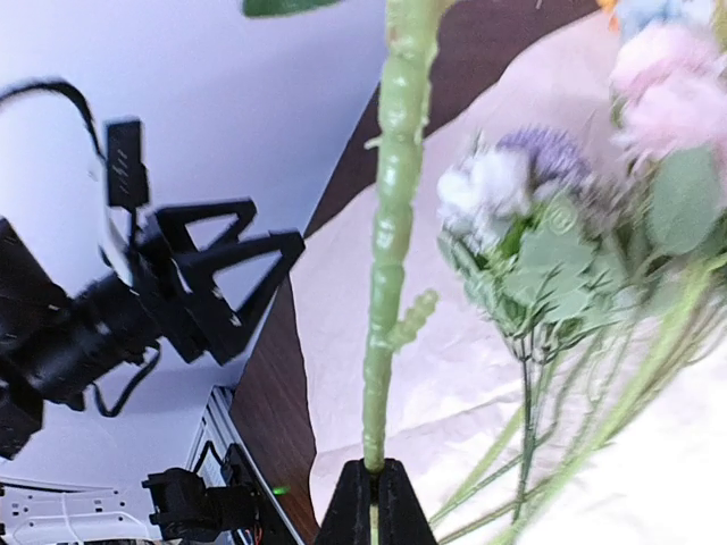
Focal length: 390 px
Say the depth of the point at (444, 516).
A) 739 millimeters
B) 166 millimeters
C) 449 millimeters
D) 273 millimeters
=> D) 273 millimeters
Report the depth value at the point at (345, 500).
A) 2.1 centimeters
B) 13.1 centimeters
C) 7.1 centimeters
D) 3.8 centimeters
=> C) 7.1 centimeters
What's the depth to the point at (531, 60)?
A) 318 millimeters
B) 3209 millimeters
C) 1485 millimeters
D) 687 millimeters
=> A) 318 millimeters
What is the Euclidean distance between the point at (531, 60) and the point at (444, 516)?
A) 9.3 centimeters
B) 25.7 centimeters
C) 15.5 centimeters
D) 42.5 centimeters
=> D) 42.5 centimeters
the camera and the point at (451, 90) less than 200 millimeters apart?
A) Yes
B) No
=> B) No
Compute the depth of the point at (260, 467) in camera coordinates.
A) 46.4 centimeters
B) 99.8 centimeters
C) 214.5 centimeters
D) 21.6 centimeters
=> A) 46.4 centimeters
